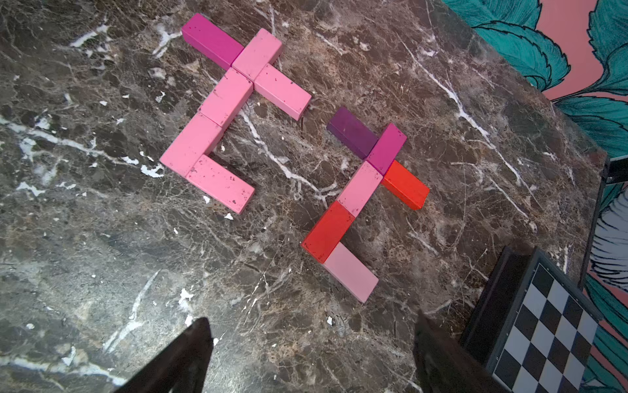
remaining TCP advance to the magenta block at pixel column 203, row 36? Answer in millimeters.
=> 226 millimeters
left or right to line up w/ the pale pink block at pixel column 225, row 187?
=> Left
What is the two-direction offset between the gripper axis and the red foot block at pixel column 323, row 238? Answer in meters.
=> 0.012 meters to the right; 0.051 meters down
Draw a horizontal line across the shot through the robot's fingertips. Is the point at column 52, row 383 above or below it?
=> Below
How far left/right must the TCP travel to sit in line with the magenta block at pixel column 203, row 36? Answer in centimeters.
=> 11.9 centimeters to the left
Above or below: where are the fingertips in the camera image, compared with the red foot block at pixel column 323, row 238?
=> Below
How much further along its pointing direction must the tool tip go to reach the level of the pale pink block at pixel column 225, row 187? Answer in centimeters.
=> 14.1 centimeters
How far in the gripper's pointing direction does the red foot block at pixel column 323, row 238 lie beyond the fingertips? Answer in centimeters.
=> 13.4 centimeters
